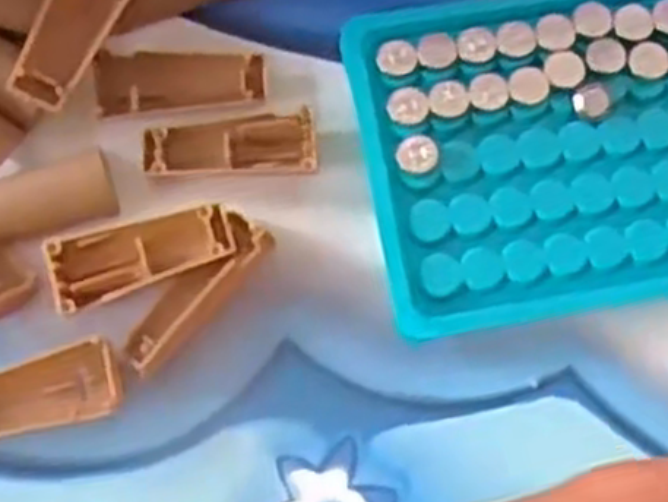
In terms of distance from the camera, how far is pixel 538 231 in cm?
30.2

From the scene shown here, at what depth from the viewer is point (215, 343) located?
30.4 cm

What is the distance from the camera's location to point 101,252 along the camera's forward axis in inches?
11.93

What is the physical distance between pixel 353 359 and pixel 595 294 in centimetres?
6.8

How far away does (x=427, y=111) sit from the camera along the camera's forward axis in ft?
1.004

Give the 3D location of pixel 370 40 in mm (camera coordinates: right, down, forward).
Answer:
(11, -61, 315)

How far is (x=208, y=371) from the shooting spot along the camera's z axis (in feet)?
0.992

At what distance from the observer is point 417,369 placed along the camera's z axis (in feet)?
0.981

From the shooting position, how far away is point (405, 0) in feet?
1.102

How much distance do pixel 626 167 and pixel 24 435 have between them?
0.591 feet

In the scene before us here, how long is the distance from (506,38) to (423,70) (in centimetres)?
2.6

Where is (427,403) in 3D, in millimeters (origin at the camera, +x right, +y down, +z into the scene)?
(25, 41, 298)

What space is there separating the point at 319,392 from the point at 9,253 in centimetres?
9.4

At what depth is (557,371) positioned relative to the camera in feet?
0.981

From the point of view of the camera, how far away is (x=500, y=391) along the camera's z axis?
0.298 metres

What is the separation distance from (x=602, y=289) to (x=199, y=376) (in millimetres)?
113

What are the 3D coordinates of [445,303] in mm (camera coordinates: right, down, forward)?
(30, 14, 297)

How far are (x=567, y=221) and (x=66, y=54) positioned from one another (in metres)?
0.147
